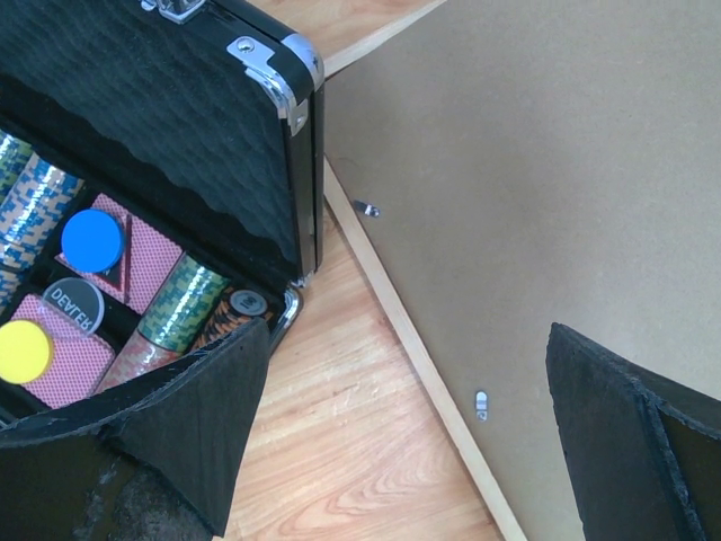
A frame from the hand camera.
- true distance the point at (629, 186) to the point at (353, 277): 22.9 centimeters.
- camera-to-point at (629, 186) distance: 36.0 centimeters.
- measured depth of the point at (353, 277): 39.6 centimeters.
- the point at (385, 362) camera depth: 38.8 centimeters.
- viewer distance to the point at (313, 318): 39.9 centimeters.
- the point at (123, 379) depth value: 37.5 centimeters.
